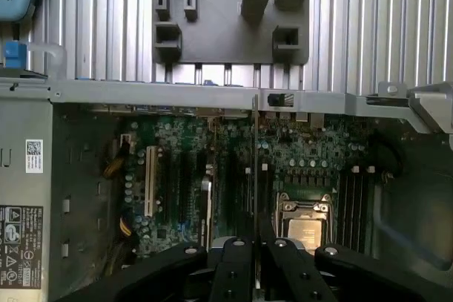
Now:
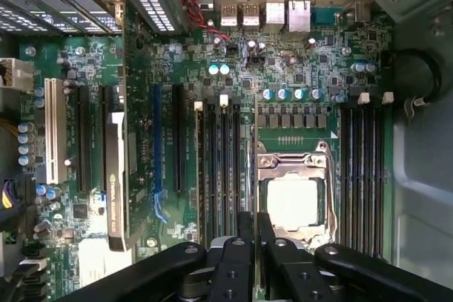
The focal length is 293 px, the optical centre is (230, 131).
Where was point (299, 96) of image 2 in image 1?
[313, 165]
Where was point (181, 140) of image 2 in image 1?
[233, 190]
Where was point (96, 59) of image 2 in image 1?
[178, 132]
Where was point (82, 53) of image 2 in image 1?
[169, 127]
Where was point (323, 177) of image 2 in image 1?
[326, 218]
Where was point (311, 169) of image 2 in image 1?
[318, 213]
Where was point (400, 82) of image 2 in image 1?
[380, 158]
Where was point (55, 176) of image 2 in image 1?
[150, 211]
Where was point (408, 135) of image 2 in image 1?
[383, 194]
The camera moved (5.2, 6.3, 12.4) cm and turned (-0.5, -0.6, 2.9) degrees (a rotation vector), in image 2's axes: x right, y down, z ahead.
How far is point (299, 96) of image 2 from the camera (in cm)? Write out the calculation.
In image 1: (313, 165)
Lens distortion: small
With the camera's turn undone = (313, 165) rotated by (0.5, 0.6, -2.9) degrees = (318, 158)
Disparity in y = 158 - 96 = 62 px
Pixels from centre = 158 - 131 = 27 px
Depth = (focal length · move down - pixels from centre · move ahead) / disparity = (293 · 6.3 - 27 · 12.4) / 62 = (1845.9 - 334.8) / 62 = 1511.1 / 62 = 24.4 cm
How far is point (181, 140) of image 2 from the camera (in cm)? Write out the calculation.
In image 1: (233, 190)
Lens distortion: small
With the camera's turn undone = (233, 190) rotated by (0.5, 0.6, -2.9) degrees = (239, 187)
Disparity in x = 239 - 181 = 58 px
Pixels from centre = 239 - 230 = 9 px
Depth = (focal length · move right - pixels from centre · move ahead) / disparity = (293 · 5.2 - 9 · 12.4) / 58 = (1523.6 - 111.6) / 58 = 1412 / 58 = 24.3 cm
